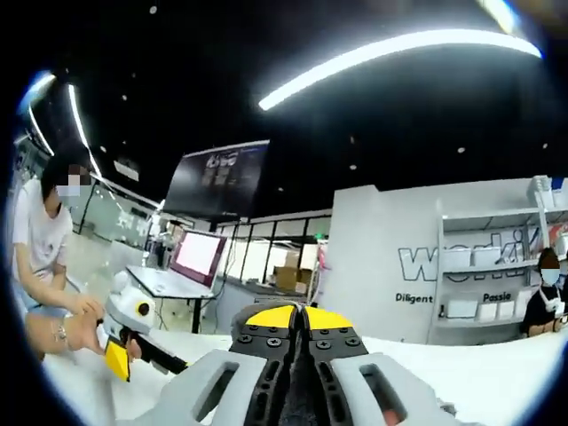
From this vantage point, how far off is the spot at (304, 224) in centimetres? about 415 centimetres
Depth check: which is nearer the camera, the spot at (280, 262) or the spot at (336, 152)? the spot at (336, 152)
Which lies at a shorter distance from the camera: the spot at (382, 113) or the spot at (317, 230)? the spot at (382, 113)
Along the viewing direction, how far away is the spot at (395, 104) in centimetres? about 145 centimetres
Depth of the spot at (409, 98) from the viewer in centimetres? about 132 centimetres
